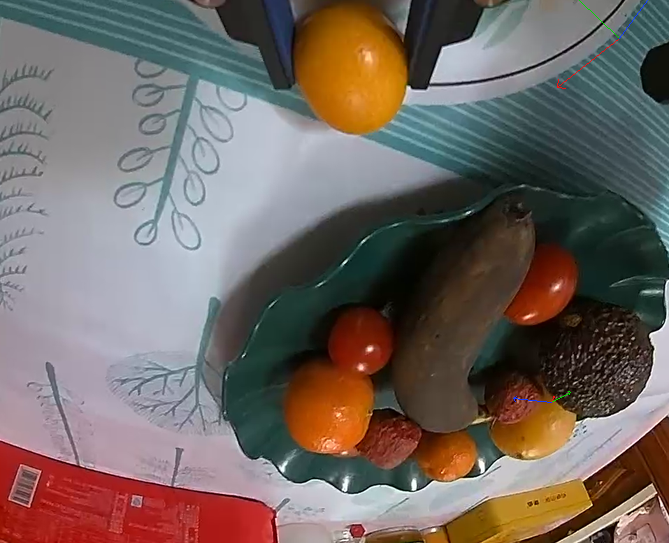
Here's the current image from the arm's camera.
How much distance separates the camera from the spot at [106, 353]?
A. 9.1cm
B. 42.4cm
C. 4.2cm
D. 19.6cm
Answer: D
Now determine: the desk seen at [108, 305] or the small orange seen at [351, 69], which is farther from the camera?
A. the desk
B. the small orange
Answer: A
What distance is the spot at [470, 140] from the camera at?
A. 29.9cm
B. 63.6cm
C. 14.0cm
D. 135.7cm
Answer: C
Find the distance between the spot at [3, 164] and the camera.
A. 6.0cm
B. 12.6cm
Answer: B
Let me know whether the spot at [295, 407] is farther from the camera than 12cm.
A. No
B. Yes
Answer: B
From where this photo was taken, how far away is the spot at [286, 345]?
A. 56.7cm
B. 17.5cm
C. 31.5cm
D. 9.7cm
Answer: B
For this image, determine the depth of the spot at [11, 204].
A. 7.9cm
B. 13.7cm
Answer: B
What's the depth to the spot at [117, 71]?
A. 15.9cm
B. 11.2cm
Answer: B
